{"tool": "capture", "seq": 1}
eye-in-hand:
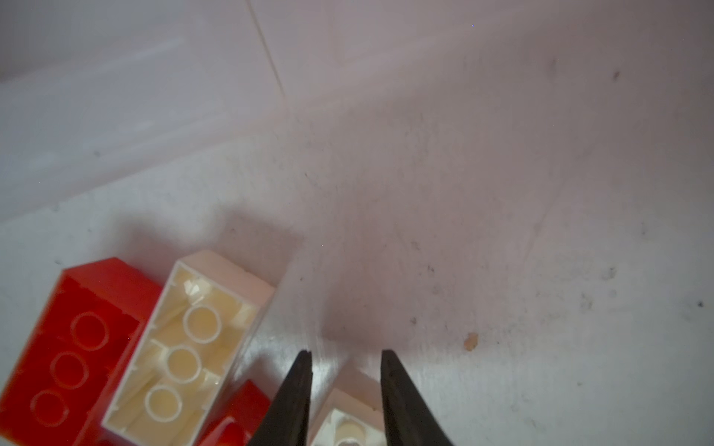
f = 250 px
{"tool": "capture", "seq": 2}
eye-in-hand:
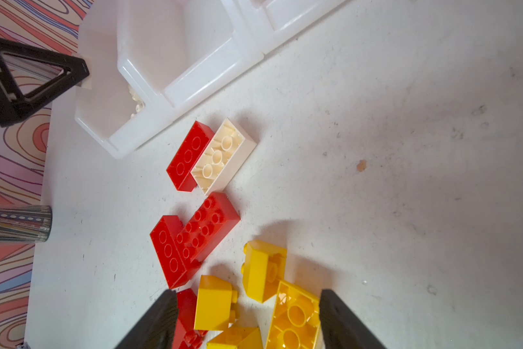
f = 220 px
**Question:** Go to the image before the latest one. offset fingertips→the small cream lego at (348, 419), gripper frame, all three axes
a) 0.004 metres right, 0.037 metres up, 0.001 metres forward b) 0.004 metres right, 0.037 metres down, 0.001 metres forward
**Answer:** b) 0.004 metres right, 0.037 metres down, 0.001 metres forward

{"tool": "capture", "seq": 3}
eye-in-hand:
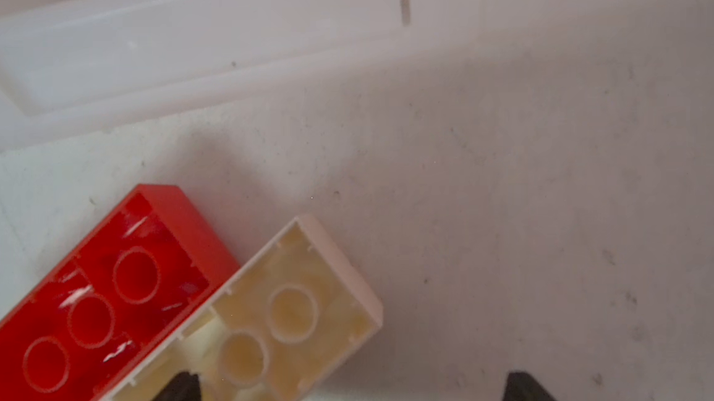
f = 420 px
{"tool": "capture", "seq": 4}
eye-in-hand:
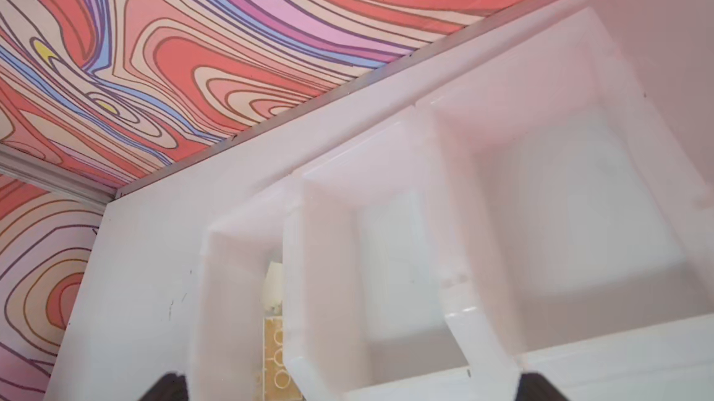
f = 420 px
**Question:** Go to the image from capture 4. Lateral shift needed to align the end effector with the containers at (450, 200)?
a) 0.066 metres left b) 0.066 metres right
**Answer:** b) 0.066 metres right

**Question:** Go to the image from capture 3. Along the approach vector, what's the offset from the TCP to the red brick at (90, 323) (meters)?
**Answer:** 0.018 metres

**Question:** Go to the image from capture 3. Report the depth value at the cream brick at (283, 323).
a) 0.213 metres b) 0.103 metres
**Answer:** b) 0.103 metres

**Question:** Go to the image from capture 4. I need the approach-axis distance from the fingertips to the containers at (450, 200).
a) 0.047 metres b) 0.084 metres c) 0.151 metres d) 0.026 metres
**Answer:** c) 0.151 metres

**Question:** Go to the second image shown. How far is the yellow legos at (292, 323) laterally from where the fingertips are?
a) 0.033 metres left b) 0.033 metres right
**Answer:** b) 0.033 metres right

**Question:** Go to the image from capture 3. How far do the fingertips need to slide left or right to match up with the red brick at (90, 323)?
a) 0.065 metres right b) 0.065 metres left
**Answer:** b) 0.065 metres left

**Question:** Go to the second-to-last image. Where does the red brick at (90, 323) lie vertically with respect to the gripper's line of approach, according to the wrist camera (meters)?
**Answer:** 0.003 metres up

